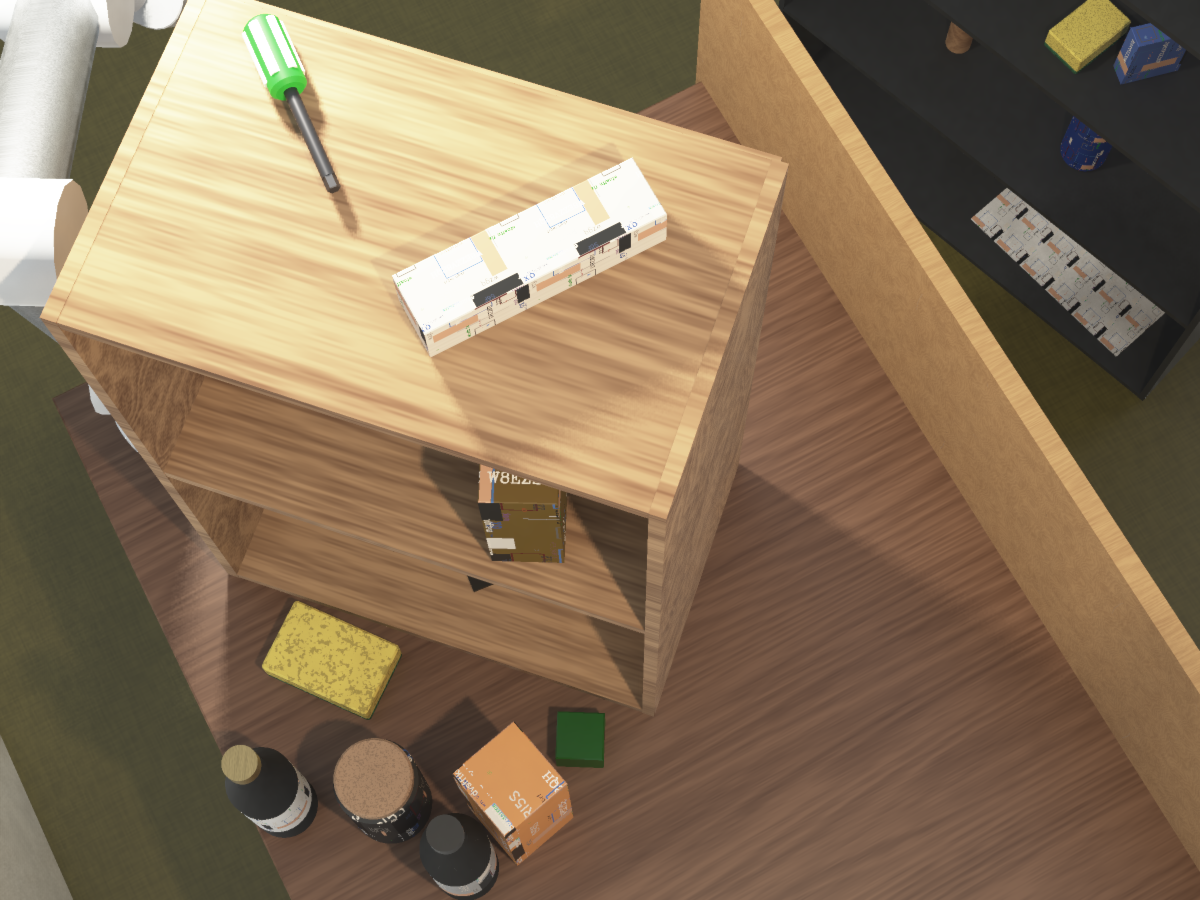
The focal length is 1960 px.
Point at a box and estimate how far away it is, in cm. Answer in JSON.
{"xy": [515, 793], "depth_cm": 163.5}
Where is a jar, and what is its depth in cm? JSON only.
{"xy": [382, 790], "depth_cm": 168.1}
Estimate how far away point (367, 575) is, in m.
1.889
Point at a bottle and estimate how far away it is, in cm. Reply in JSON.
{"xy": [269, 790], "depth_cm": 166.7}
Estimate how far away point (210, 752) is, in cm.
268.7
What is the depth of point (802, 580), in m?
1.894
